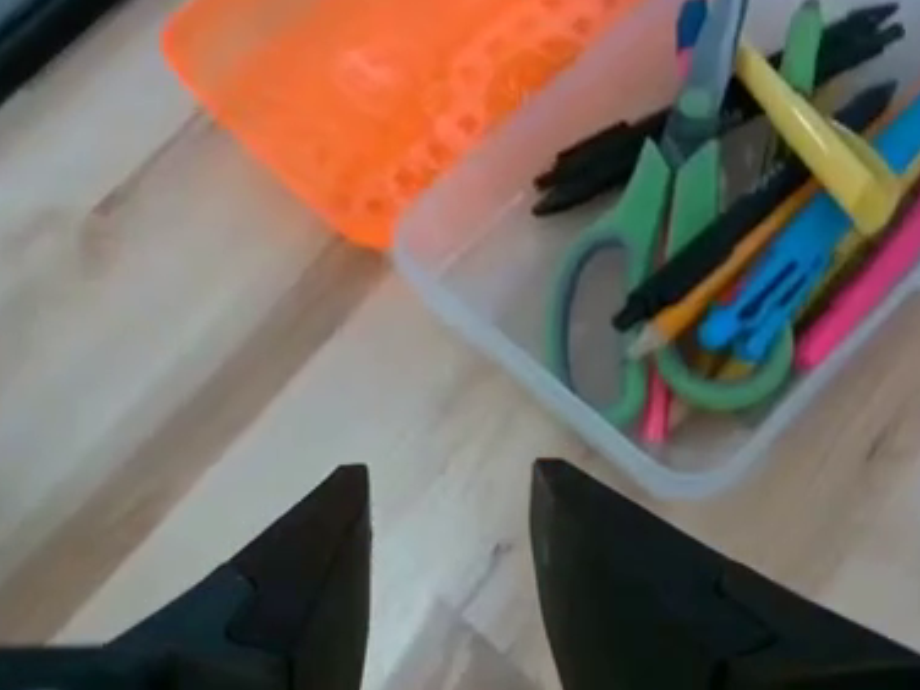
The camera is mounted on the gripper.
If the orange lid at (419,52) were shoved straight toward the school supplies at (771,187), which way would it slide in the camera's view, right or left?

right

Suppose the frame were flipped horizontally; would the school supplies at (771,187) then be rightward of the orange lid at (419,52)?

no

